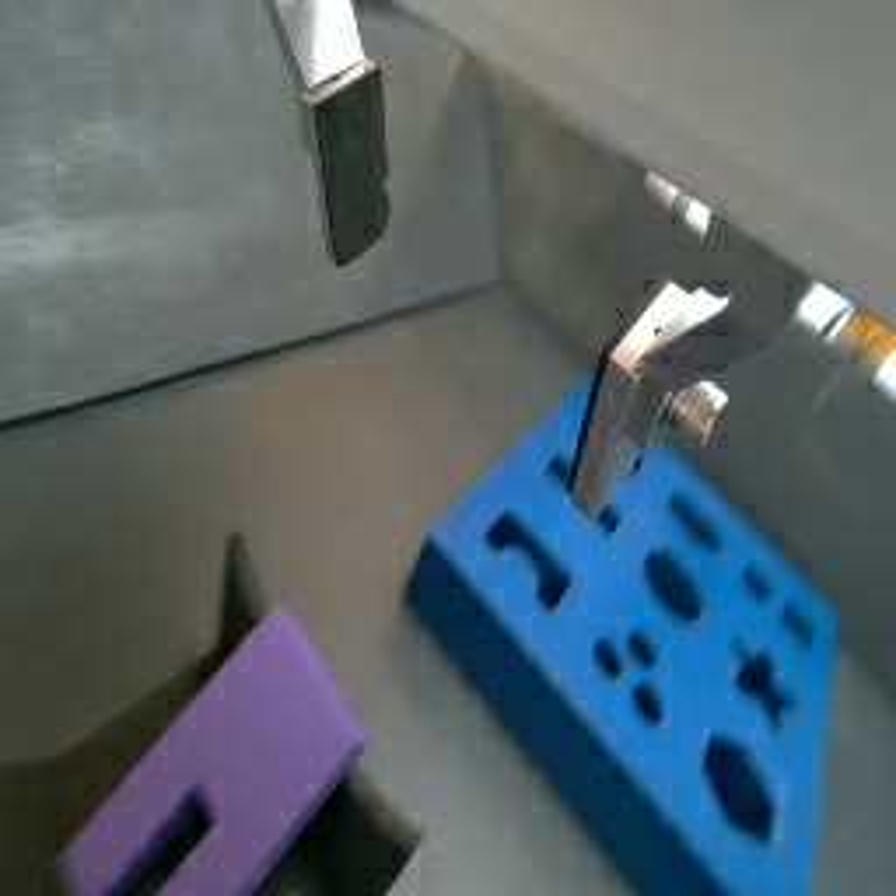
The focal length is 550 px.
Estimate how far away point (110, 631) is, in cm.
26.6
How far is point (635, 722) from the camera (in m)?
0.283
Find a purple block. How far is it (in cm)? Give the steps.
Location: (271, 736)
Edges: (164, 739), (289, 846)
Apparent size = sqrt((289 - 164)^2 + (846 - 739)^2) = 165 px
Actual size ≈ 5.6 cm
Depth = focal length * actual size / apparent size = 550 * 5.6 / 165 = 18.7 cm
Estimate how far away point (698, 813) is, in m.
0.266
